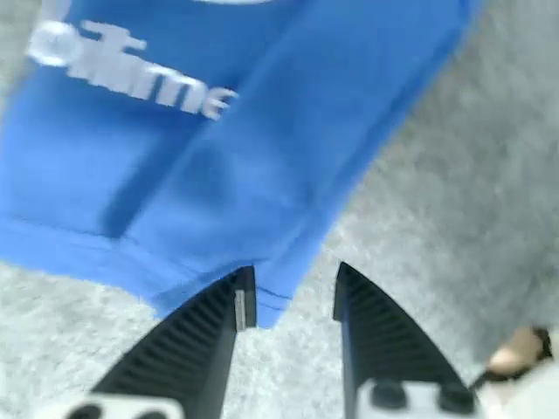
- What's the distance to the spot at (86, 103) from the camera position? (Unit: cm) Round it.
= 14
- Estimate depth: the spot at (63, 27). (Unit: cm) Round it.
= 13
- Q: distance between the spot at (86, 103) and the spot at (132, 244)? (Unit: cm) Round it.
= 6
